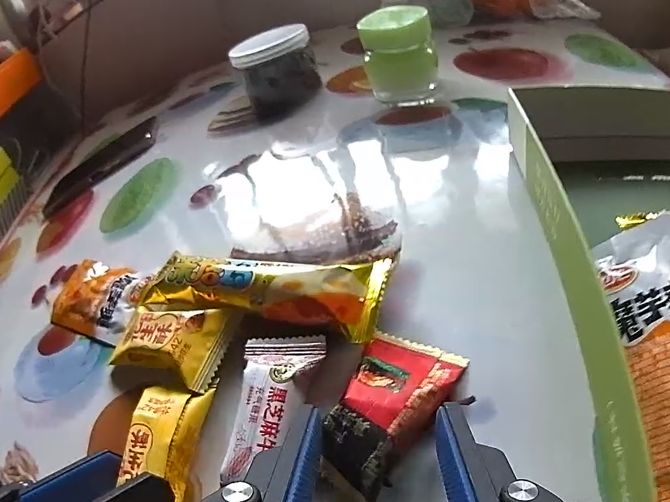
To place the red-and-black wrapper at the green cardboard box at (556, 207), the robot would have to move it horizontally to the right in the image.
In this shot, the vertical image direction of the green cardboard box at (556, 207) with respect to the red-and-black wrapper is up.
